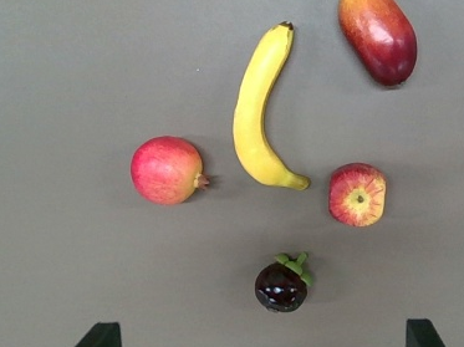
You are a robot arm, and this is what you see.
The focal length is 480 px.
If columns are counted from the image's left edge, is the curved yellow banana's column number minus the red apple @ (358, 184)'s positive or negative?

negative

Suppose the image is rotated so its right edge becomes the top edge. Would the curved yellow banana be above or below the red apple?

below

